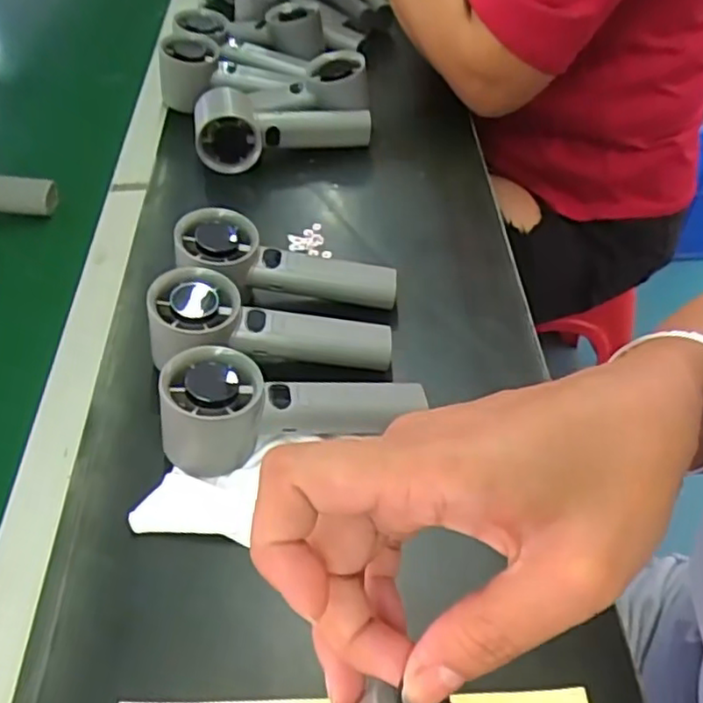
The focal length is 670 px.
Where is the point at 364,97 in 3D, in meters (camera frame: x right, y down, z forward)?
(0.012, -0.232, 0.613)

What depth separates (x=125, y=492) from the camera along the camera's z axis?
15.56 inches

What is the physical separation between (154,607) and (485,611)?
240mm

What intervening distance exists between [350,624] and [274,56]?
617 mm

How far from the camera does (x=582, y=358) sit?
1413 millimetres

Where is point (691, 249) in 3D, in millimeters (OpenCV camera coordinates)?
(768, -231, 1518)

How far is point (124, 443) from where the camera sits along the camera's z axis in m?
0.421

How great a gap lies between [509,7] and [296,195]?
0.237m

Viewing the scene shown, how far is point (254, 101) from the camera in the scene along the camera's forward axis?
0.613m

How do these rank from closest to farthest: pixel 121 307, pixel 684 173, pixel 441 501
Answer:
pixel 441 501 → pixel 121 307 → pixel 684 173

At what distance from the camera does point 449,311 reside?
0.512 metres

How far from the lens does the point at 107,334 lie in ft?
1.550

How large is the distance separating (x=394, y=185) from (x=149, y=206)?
0.701 ft

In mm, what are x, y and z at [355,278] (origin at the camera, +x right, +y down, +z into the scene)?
(3, -53, 486)

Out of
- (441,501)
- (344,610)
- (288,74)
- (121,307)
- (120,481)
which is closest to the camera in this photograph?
(441,501)

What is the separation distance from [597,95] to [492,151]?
114 mm

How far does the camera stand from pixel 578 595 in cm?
16.4

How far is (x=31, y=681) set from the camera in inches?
12.91

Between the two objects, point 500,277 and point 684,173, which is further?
point 684,173

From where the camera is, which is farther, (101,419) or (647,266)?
(647,266)

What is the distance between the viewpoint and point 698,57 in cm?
71.2

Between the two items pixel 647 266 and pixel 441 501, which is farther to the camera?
pixel 647 266

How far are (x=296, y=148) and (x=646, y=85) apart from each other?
0.372m
